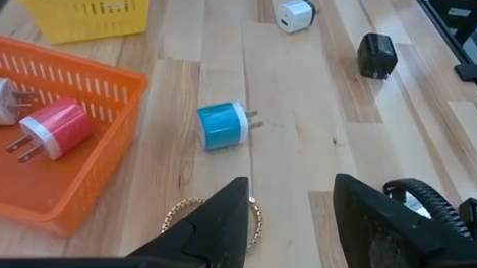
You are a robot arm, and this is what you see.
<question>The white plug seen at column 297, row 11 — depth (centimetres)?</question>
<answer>Somewhere near 37.1 cm.</answer>
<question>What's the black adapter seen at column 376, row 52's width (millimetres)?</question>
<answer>Approximately 40 mm.</answer>
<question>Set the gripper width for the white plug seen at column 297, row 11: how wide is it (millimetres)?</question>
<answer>That'd be about 33 mm.</answer>
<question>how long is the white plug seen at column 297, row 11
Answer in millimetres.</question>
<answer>47 mm or so.</answer>
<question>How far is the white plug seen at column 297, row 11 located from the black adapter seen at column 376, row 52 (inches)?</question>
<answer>Looks like 4.0 in.</answer>
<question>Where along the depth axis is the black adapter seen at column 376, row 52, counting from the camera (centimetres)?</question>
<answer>Estimated at 33.9 cm.</answer>
